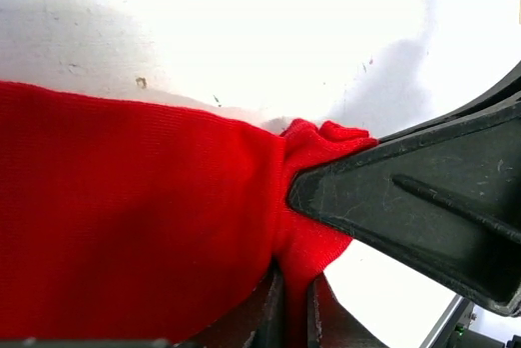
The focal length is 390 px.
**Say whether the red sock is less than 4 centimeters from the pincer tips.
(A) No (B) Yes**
A

